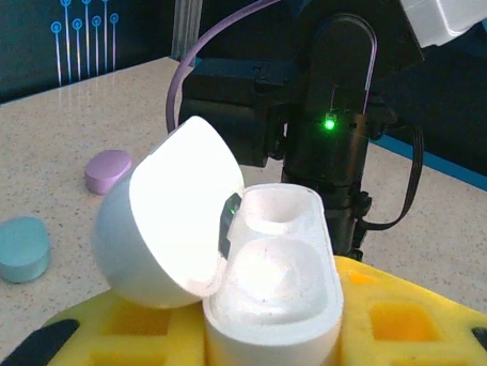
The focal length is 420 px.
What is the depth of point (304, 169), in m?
0.272
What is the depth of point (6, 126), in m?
0.525
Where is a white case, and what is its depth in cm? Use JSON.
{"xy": [273, 294], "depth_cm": 6.1}
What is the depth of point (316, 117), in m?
0.257
